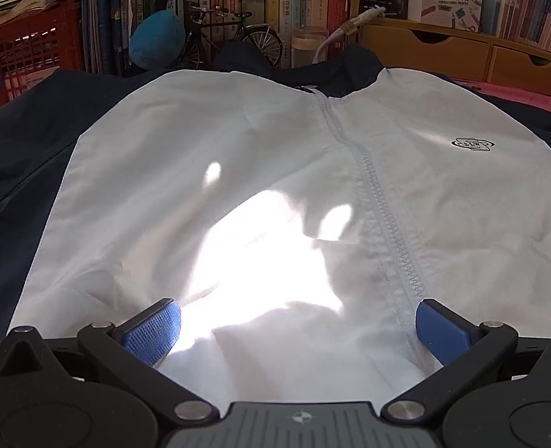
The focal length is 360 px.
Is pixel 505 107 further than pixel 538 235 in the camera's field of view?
Yes

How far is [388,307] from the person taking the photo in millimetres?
150

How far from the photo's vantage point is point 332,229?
18.6 cm

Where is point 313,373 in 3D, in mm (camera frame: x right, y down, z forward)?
(14, 56, 128)

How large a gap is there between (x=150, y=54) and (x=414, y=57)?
37.2 centimetres

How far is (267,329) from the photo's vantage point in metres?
0.144

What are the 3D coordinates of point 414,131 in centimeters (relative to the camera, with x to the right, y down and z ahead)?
(10.5, -7.1, 25.6)

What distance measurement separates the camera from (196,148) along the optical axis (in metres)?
0.218

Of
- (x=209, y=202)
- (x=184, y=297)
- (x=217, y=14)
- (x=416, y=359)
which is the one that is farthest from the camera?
(x=217, y=14)

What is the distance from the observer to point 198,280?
0.534ft

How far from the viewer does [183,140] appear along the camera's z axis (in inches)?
8.65

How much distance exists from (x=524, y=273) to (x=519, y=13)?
0.584 m

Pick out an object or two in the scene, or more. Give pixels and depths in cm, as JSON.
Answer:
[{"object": "model bicycle", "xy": [230, 33], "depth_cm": 44.7}, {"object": "white jacket", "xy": [254, 174], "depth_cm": 21.3}]

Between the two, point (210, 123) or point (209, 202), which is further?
point (210, 123)

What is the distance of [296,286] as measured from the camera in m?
0.161

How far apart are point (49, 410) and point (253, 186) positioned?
167mm

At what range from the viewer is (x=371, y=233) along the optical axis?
18.2cm

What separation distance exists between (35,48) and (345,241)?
470 millimetres
